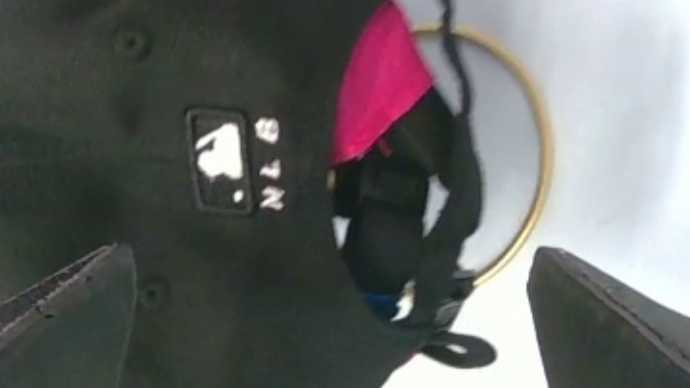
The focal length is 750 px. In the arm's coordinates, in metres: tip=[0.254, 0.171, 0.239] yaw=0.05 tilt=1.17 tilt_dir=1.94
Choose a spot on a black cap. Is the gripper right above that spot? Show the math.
Black cap: at (158, 112)
Where the gripper would land: (634, 271)
Offset right in the image ~ -0.051 m
Offset up in the image ~ 0.035 m
Image right, in the arm's axes = (cos(yaw), sin(yaw)) = (cos(0.05), sin(0.05)) = (0.999, 0.050)
Image up, in the arm's axes = (-sin(yaw), cos(yaw)) = (-0.050, 0.999)
Move = offset right * image right + offset up * image up = -0.051 * (0.999, 0.050) + 0.035 * (-0.050, 0.999) = (-0.053, 0.032) m
Target = tip + move = (0.254, 0.171) + (-0.053, 0.032) = (0.201, 0.203) m
Distance to move = sqrt((-0.053)**2 + 0.032**2) = 0.062 m
Lined up (within 0.02 m)? 0.062 >= 0.02, so no
